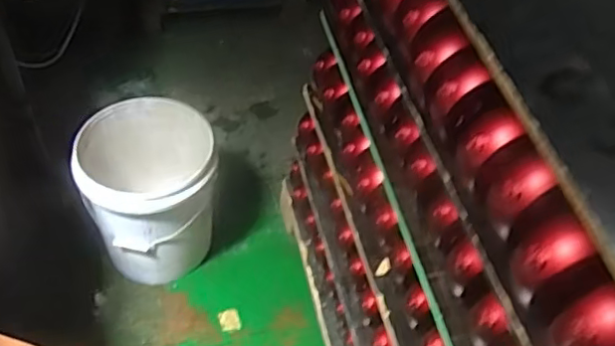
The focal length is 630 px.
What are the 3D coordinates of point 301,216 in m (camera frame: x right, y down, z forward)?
(-0.016, 0.106, 1.546)

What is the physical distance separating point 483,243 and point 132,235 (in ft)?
2.89

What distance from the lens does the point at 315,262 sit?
1.48m

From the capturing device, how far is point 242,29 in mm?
2103

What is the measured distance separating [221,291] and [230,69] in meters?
0.80

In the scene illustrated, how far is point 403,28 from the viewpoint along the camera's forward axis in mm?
873

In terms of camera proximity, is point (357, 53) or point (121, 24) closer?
point (357, 53)

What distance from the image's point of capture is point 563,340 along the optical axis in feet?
1.90

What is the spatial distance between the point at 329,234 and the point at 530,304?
2.220 feet

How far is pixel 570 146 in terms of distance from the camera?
61.2 centimetres

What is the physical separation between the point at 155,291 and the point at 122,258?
12.8cm

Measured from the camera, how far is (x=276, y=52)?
2.07 m

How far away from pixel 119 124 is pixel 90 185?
243 millimetres

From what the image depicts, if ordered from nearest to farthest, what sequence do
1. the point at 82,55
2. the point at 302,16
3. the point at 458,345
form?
1. the point at 458,345
2. the point at 82,55
3. the point at 302,16

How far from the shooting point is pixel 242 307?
1518mm

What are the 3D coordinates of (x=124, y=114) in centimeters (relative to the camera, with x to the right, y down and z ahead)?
(-42.3, -13.5, 146.1)

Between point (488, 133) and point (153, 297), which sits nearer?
point (488, 133)

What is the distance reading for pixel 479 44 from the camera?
0.71 metres

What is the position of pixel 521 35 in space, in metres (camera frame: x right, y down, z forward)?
(0.245, -0.157, 0.719)

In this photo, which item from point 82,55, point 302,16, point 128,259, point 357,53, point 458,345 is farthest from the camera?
point 302,16

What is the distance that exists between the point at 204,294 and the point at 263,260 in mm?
171

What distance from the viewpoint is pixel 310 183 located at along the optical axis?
1427 mm

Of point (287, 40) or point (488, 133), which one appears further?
point (287, 40)
